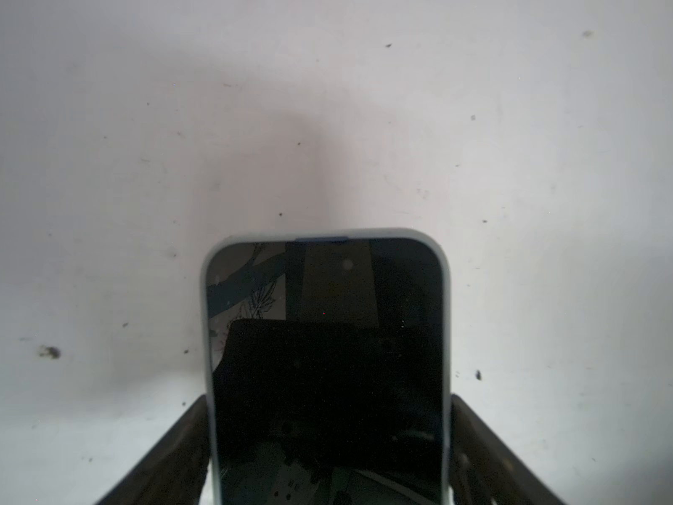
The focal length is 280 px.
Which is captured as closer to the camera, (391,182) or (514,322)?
(391,182)

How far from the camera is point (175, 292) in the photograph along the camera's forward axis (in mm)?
106

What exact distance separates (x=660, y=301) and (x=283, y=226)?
265 millimetres

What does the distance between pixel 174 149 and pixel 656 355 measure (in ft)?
1.032

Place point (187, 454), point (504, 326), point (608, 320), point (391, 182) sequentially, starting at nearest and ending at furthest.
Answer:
point (187, 454) → point (391, 182) → point (504, 326) → point (608, 320)

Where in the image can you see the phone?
(327, 358)

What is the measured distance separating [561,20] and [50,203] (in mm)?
275

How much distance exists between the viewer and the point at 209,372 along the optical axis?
8.2 cm

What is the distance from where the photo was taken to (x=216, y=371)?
3.21 inches

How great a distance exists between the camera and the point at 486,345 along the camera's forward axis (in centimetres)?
15.6

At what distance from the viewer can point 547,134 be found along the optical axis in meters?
0.170

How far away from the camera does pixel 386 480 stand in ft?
0.273

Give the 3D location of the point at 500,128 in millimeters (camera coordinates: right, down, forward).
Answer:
(90, -64, 159)

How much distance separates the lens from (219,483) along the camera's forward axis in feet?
0.268

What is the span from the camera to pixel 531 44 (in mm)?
167

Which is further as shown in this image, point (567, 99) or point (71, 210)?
point (567, 99)

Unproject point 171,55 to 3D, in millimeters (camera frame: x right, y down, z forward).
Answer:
(-62, -70, 103)

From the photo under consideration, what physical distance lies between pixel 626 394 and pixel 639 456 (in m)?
0.042
